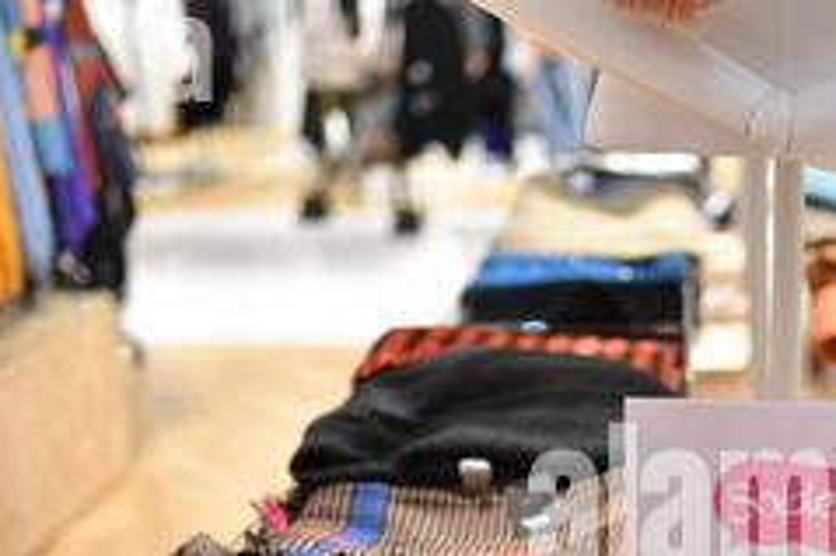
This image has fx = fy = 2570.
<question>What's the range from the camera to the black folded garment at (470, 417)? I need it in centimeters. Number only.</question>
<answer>204.7</answer>
